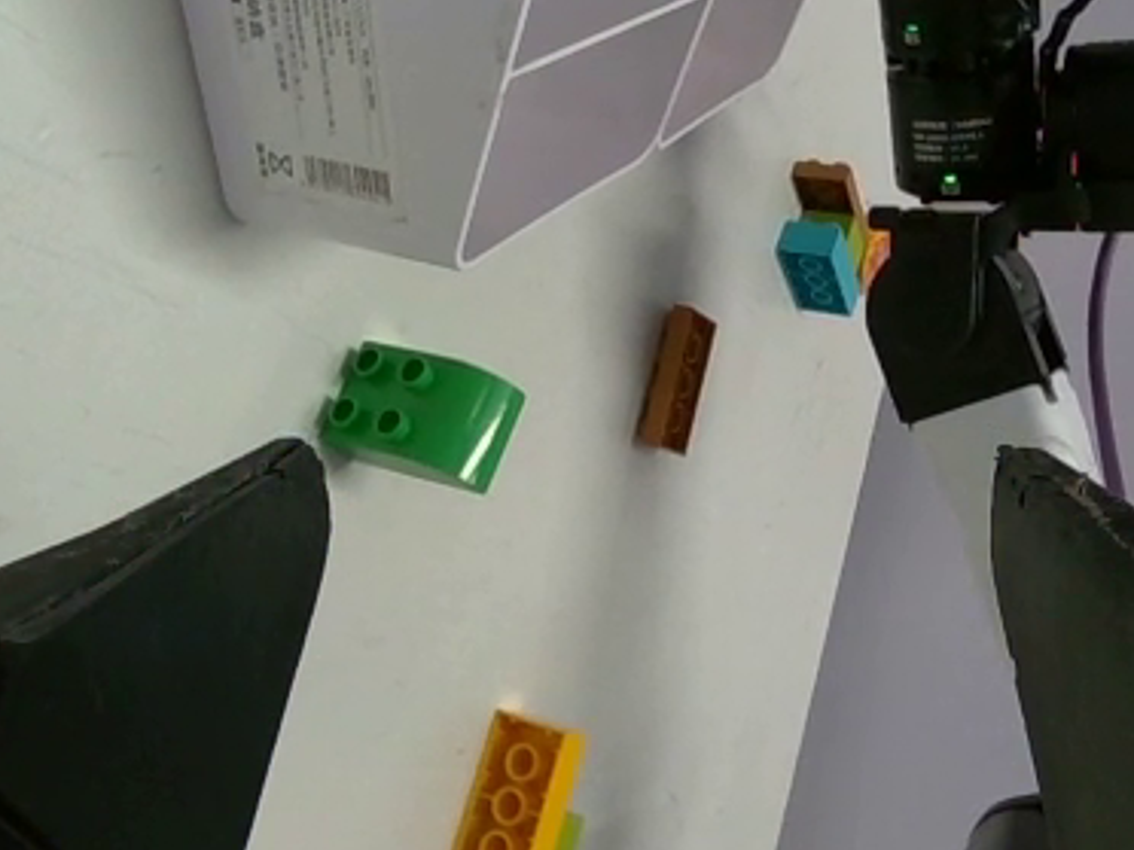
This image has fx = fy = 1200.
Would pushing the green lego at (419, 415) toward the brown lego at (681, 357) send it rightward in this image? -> Yes
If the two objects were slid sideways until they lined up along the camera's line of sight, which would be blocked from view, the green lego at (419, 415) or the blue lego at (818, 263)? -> The blue lego
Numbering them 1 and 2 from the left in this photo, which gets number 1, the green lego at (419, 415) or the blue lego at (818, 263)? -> The green lego
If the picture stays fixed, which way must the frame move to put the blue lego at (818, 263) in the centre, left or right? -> Right
